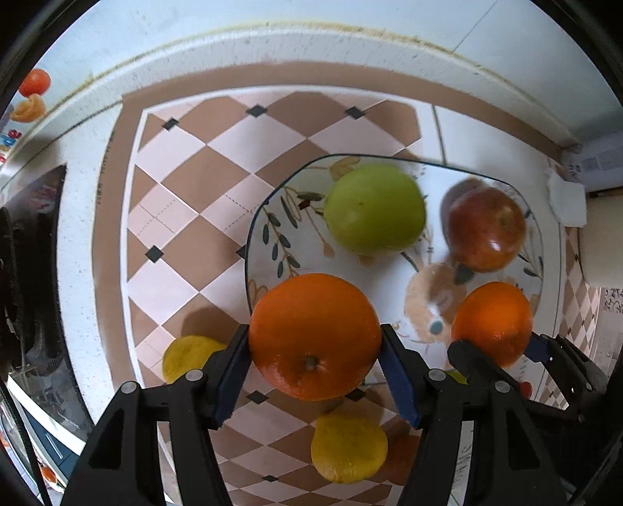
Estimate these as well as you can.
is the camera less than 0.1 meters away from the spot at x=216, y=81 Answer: No.
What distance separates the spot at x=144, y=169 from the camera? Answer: 16.0 centimeters.
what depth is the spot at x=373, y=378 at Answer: 15.2 centimeters.
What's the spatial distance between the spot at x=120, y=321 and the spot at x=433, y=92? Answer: 38.0 centimeters.
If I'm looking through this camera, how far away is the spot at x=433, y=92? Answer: 17.5 centimeters.
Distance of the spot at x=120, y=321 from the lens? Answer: 16.3 centimeters.
